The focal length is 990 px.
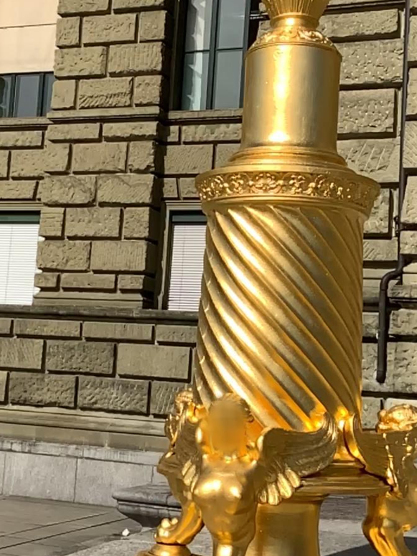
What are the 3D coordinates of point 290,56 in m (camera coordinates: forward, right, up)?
(2.20, 0.18, 0.49)

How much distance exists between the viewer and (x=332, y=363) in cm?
219

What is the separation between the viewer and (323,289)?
2191 millimetres

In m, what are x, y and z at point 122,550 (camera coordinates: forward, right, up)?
(2.71, -0.23, -0.74)

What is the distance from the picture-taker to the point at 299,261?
2173 millimetres

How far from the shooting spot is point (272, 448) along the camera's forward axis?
79.7 inches

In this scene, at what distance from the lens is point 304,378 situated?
215 cm

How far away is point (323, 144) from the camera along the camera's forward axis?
224 cm

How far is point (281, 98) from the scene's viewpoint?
222cm

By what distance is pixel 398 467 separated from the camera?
2319mm

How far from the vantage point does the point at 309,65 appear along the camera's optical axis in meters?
2.21
